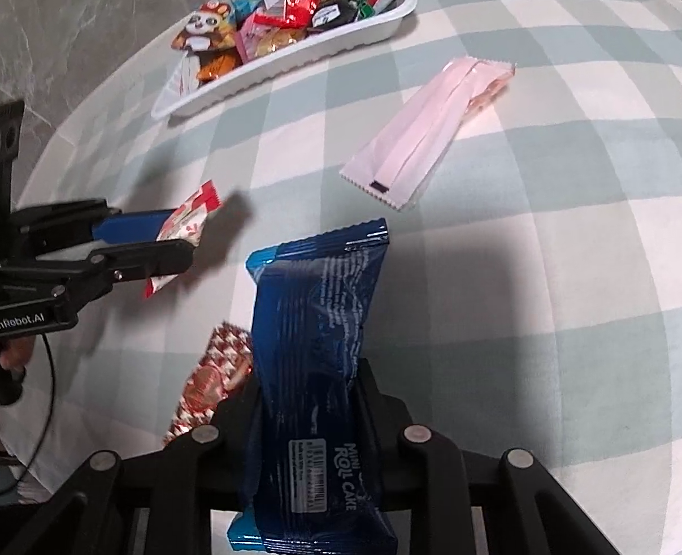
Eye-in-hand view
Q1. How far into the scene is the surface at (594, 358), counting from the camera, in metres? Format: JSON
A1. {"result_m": 0.106}

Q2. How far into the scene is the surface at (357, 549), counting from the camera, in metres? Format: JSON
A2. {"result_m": 0.086}

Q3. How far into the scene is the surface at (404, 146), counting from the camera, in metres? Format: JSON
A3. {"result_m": 0.169}

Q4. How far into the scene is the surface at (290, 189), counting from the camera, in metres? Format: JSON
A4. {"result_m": 0.203}

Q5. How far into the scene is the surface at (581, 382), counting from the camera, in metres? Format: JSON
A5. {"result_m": 0.105}

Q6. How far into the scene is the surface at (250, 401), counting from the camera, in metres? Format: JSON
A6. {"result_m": 0.091}

